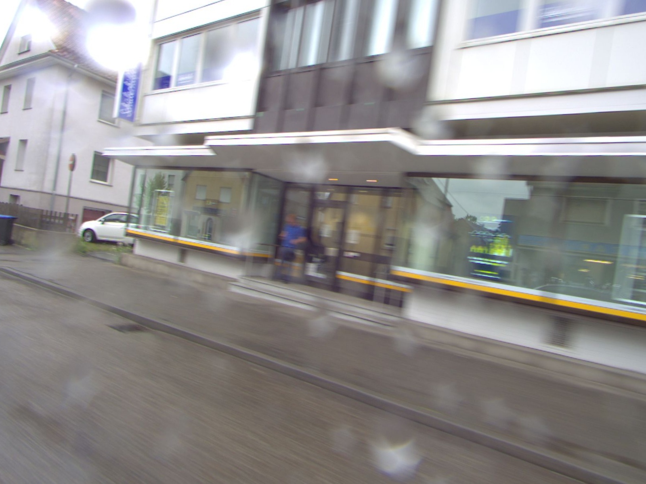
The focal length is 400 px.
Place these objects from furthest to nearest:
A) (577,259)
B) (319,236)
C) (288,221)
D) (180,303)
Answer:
(319,236), (288,221), (180,303), (577,259)

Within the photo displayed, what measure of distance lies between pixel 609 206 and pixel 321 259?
7583 mm

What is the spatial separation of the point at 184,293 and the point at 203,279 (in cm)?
158

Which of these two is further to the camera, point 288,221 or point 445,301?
point 288,221

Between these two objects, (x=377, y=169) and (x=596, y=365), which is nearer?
(x=596, y=365)

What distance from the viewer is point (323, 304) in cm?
882

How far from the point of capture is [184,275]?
1133cm

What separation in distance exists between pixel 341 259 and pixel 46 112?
1634 cm

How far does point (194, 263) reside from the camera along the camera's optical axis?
38.5ft

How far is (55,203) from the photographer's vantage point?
18.3 m

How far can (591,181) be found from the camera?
5.86 m

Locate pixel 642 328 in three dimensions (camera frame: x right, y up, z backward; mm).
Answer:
(4432, -1158, -5361)

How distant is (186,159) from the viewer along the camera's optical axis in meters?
10.9

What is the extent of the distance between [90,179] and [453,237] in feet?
59.1

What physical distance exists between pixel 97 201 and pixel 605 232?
2060 centimetres

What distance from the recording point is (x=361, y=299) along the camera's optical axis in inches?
367

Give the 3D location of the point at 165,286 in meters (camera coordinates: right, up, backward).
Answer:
(-3.85, -1.06, -9.85)

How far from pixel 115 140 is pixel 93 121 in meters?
1.23

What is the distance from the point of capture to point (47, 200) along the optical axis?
59.2 feet

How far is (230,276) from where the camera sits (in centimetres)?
1083

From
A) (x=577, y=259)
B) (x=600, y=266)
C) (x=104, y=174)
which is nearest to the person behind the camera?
(x=600, y=266)

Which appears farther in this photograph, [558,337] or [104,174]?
[104,174]

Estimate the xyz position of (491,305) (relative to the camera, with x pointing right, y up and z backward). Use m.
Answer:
(2.98, -1.08, -6.92)
